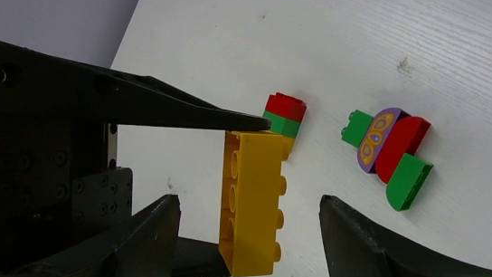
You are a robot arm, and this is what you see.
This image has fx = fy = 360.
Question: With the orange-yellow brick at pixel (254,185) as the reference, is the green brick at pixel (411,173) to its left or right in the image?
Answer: Right.

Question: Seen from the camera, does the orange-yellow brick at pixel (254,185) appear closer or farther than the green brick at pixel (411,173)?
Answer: Closer.

